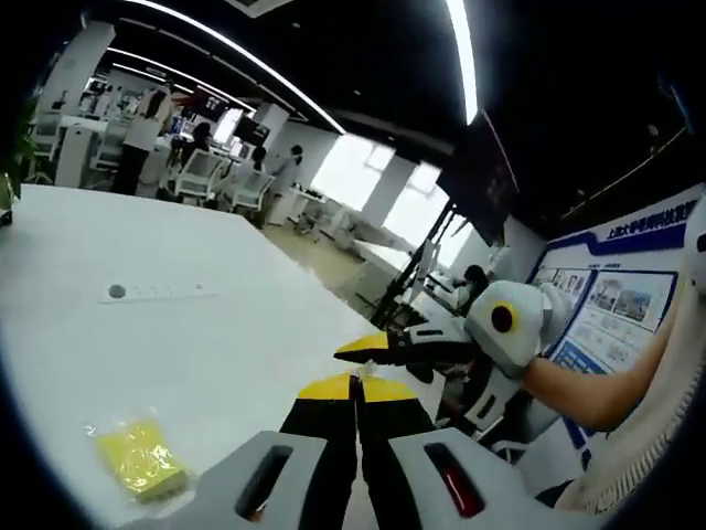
Of point <460, 253> and point <182, 210>, the one in front from the camera's view is point <182, 210>.
The camera is separated from point <361, 329> by 73.1 cm.
Point <477, 305> is at a depth of 18.4 cm.
Point <200, 226> has a depth from the camera of 73.3 cm.
